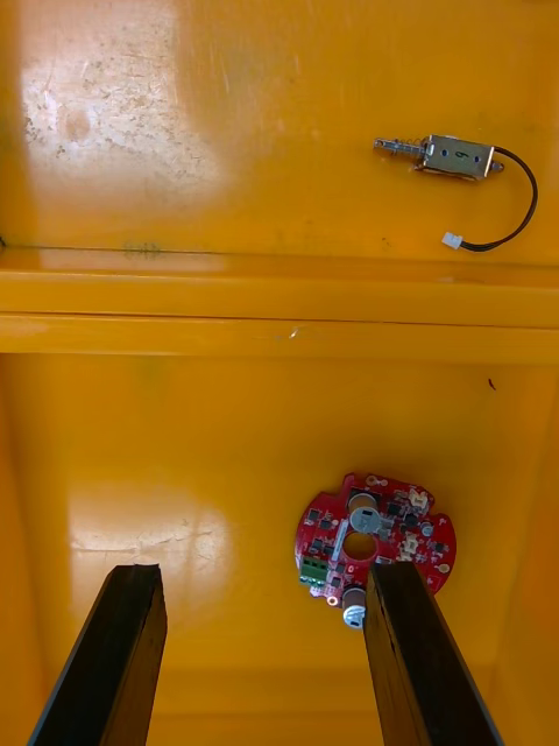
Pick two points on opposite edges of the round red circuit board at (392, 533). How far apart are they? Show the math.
Physical size ≈ 9.0 cm
Edge pixels: (296, 546), (452, 525)
Apparent size = √((452 - 296)² + (546 - 525)²) = 157 px
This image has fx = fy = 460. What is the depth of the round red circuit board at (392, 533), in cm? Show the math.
Distance = focal length · physical size / apparent size = 460 · 9.0 / 157 = 26.4 cm
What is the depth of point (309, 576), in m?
0.266
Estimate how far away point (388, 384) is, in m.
0.247
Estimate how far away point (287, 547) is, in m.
0.275
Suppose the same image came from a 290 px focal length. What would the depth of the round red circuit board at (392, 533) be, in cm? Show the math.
Distance = focal length · physical size / apparent size = 290 · 9.0 / 157 = 16.6 cm
